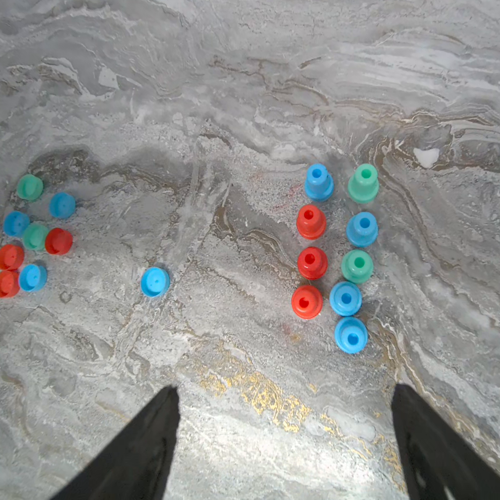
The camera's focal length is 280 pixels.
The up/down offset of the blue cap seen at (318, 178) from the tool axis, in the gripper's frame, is 2.9 cm up.
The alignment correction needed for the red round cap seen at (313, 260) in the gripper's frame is 1.8 cm right and 2.6 cm down.
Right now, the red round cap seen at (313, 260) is 13.8 cm from the gripper tips.
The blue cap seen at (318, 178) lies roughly 16.7 cm from the fingertips.
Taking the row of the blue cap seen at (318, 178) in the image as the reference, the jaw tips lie below it.
